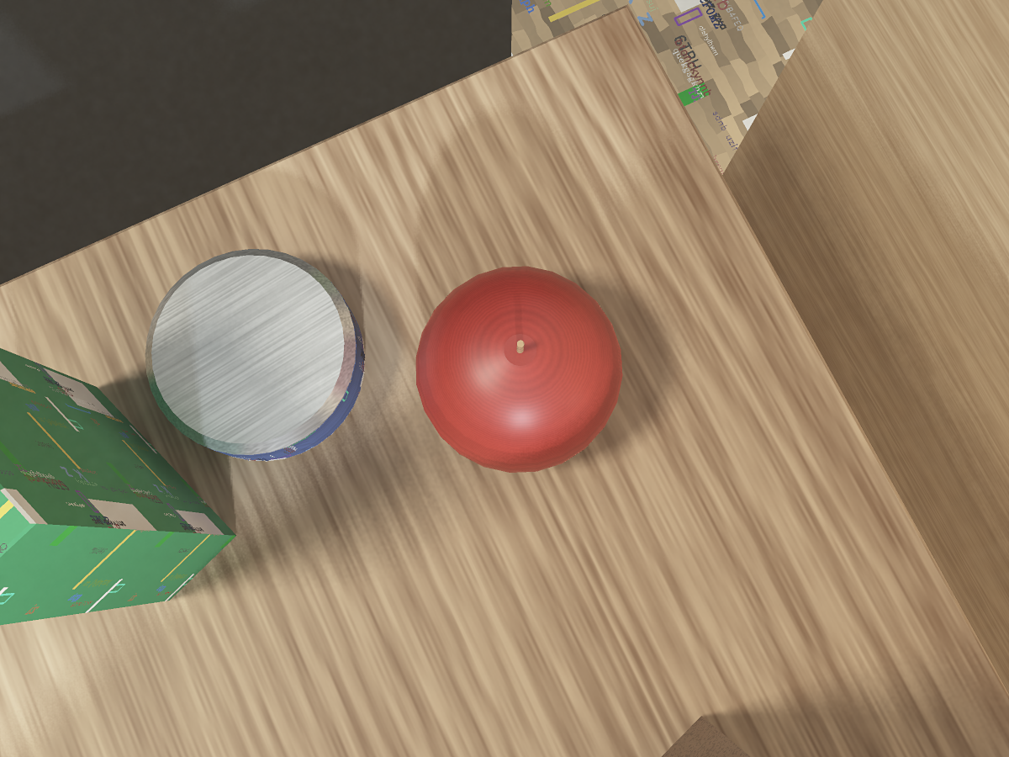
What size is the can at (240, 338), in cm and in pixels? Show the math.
True size: about 8.7 cm
Edges: (189, 270), (319, 443)
Size in pixels = sqrt((319 - 189)^2 + (443 - 270)^2) = 216 px
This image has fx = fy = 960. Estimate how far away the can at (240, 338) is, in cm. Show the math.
Depth = focal length * true size / size in pixels = 960 * 8.7 / 216 = 38.7 cm
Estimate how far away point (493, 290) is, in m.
0.353
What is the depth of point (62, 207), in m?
0.666
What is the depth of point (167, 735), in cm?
39.0
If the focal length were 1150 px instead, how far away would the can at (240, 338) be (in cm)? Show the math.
Depth = focal length * true size / size in pixels = 1150 * 8.7 / 216 = 46.3 cm
